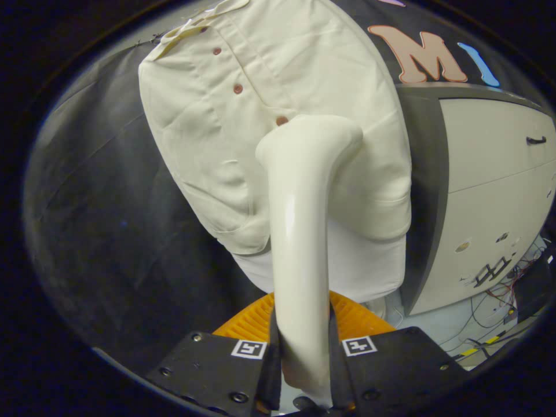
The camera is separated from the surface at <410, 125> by 16.4 cm.
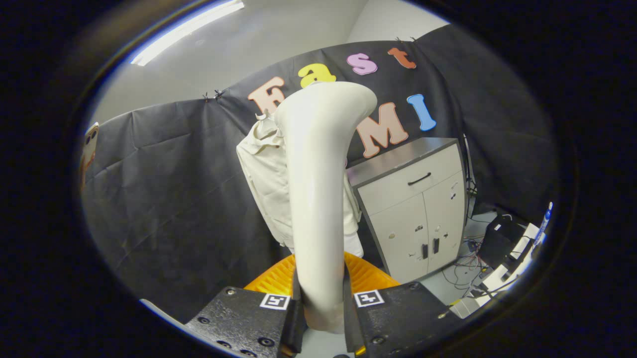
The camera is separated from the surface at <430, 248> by 66.6 cm.
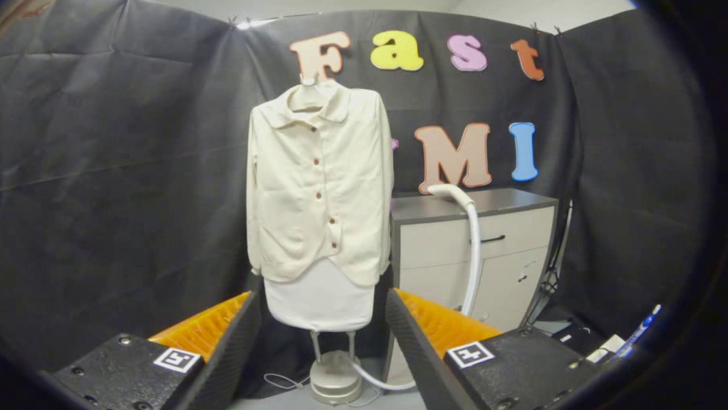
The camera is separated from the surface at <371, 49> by 97.9 cm.
